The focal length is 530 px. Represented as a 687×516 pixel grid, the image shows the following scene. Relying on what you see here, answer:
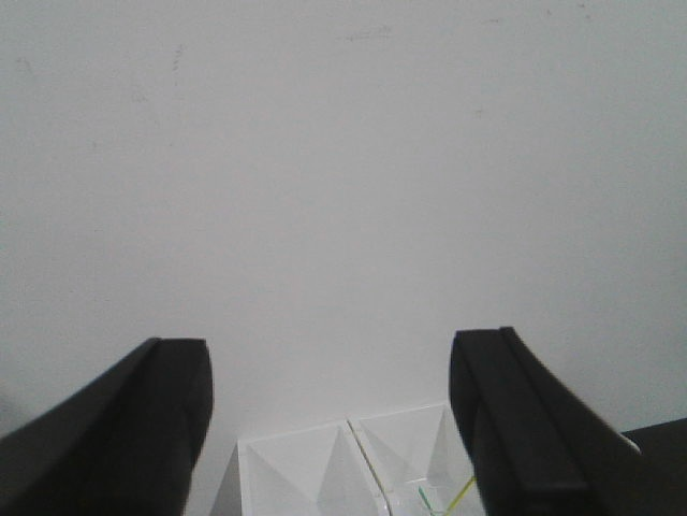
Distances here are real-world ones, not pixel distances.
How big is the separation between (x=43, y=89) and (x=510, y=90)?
600mm

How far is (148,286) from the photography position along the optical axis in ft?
2.21

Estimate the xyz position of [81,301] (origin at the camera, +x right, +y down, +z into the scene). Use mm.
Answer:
(-308, 83, 658)

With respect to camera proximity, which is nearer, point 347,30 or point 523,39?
point 347,30

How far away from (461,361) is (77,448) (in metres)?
0.07

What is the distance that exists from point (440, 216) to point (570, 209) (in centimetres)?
20.9

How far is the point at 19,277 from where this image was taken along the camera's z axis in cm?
63.9

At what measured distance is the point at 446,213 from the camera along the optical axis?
29.65 inches

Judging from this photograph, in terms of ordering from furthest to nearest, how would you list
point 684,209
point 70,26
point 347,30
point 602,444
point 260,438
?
1. point 684,209
2. point 260,438
3. point 347,30
4. point 70,26
5. point 602,444

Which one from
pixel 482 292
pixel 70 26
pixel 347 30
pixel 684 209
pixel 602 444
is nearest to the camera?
pixel 602 444

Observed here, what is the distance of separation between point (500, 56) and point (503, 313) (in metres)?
0.37

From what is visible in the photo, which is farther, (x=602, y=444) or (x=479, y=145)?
(x=479, y=145)

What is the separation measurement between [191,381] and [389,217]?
644 millimetres

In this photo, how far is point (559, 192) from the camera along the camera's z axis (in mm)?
790

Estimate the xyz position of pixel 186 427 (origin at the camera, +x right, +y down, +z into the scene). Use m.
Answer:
(-0.026, 0.035, 0.096)

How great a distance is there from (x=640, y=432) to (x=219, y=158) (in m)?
0.78

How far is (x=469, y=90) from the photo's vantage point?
735 mm

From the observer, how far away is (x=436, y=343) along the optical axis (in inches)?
30.64

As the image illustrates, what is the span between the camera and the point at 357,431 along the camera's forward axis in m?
0.72

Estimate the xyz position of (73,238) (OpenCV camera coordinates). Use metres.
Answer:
(-0.312, 0.004, 0.646)

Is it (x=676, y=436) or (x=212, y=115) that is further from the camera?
(x=676, y=436)

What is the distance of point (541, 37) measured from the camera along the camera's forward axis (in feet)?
2.45

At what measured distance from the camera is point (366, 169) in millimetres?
718
